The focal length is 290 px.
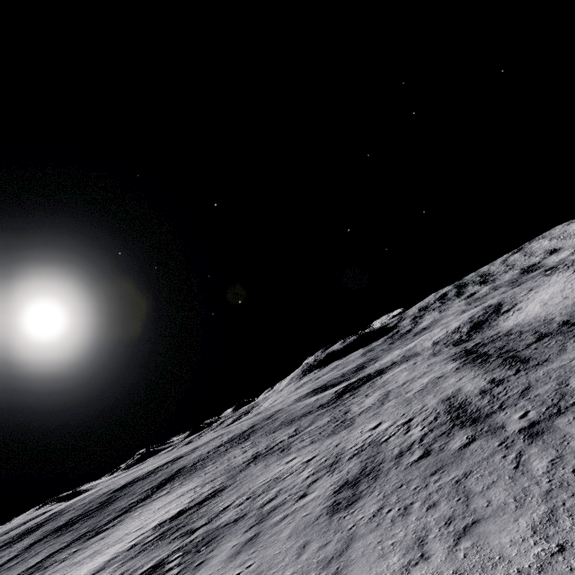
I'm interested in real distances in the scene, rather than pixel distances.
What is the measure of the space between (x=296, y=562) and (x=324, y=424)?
21552 millimetres

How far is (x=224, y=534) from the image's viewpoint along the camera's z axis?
1593 centimetres

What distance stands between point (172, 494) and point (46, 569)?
1155 cm

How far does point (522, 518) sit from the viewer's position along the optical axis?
7.42 meters

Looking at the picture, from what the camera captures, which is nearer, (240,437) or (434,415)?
(434,415)

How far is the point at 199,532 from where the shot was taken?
18062 mm

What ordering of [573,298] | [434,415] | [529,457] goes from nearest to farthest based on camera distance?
[529,457], [434,415], [573,298]

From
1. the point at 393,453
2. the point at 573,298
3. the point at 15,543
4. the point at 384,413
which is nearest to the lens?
the point at 393,453

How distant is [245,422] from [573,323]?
65.2 m

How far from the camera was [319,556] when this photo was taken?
32.4ft

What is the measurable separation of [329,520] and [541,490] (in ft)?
25.5

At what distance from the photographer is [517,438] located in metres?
11.3

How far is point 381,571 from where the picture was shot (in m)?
7.89

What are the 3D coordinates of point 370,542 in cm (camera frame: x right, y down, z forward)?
(270, 828, 935)

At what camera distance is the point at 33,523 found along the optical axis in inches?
2185

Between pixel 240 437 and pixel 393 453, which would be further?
pixel 240 437

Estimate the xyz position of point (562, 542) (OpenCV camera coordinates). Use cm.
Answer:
(599, 554, 626)

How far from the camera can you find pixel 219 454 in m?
42.7

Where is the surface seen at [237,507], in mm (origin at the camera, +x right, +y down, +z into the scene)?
(-3350, 14756, 19312)

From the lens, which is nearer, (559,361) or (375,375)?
(559,361)

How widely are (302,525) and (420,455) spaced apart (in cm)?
631

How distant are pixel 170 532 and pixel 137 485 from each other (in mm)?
33912

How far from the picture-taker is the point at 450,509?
907cm
